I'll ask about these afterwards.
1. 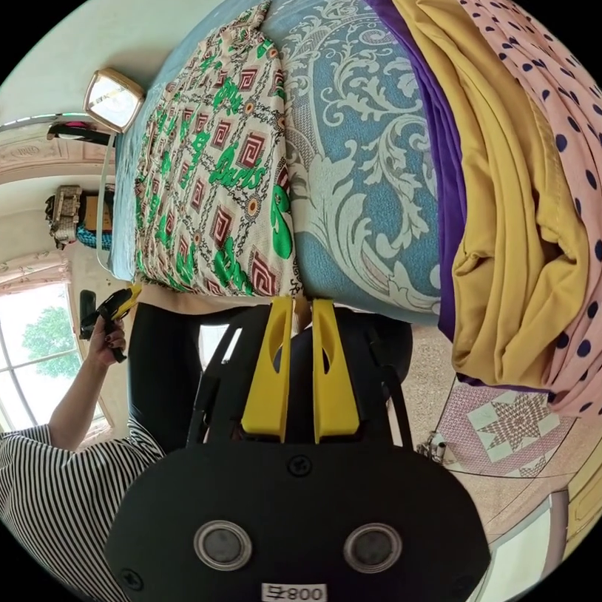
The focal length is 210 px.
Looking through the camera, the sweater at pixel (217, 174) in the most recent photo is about 23.0 cm away.
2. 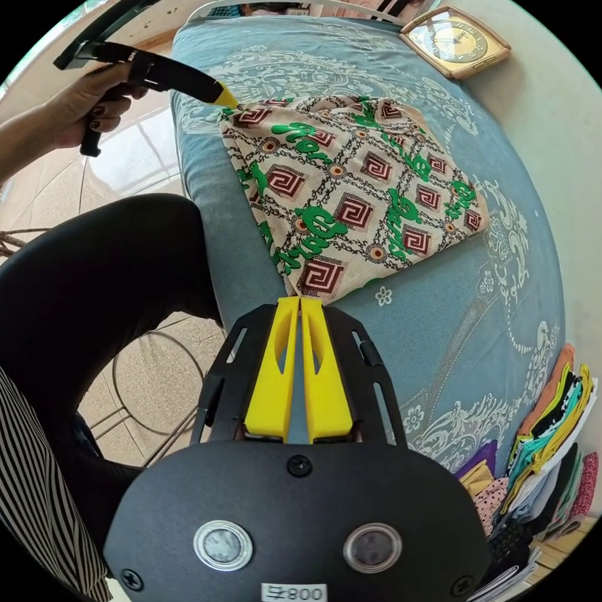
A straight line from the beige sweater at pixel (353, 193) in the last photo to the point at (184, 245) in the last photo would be 22.6 cm long.
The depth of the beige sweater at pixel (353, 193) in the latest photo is 25.3 cm.
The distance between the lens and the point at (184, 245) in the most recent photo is 22.1 cm.
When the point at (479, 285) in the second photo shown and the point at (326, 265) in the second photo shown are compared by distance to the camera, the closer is the point at (326, 265) in the second photo shown.
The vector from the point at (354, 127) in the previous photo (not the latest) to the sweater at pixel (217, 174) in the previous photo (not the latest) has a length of 18.3 cm.
